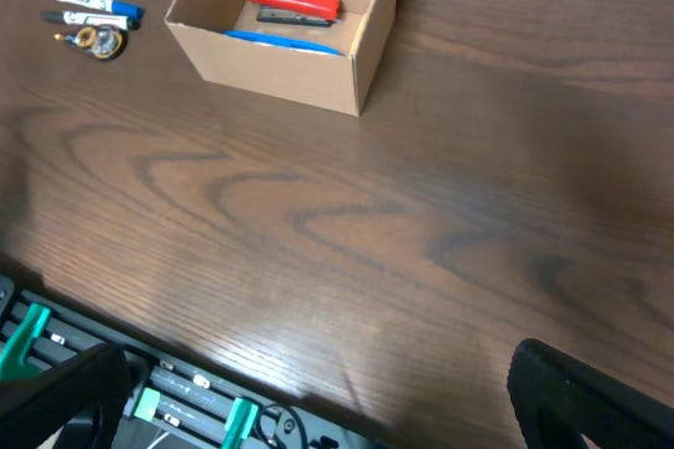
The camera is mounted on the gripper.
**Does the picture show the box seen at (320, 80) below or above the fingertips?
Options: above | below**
above

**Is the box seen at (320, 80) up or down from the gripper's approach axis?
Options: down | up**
up

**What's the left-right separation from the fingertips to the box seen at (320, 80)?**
Right by 0.003 m

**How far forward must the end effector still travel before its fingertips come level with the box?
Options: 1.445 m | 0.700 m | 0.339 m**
0.339 m

